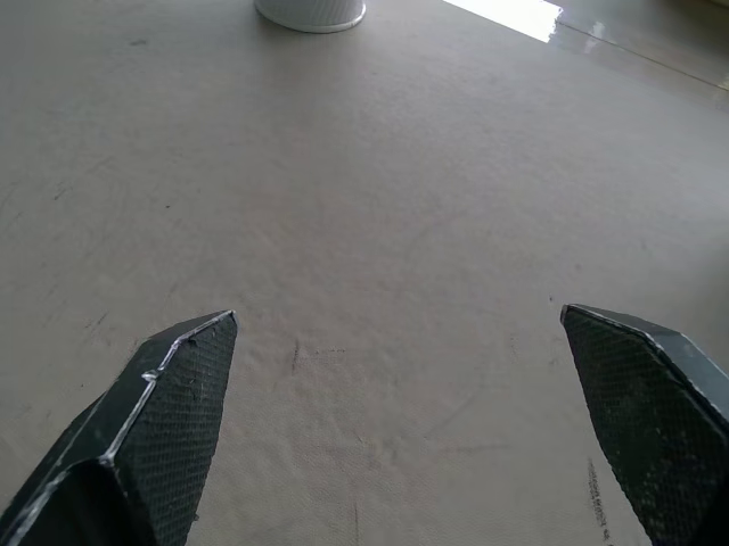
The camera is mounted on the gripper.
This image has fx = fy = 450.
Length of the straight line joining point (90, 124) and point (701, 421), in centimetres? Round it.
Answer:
24 centimetres
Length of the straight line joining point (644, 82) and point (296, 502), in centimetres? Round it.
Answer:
29 centimetres
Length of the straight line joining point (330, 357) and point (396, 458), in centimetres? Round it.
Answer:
4 centimetres
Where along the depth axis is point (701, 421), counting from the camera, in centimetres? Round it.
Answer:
6 centimetres
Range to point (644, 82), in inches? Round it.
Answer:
10 inches
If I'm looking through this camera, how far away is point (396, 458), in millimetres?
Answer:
129 millimetres
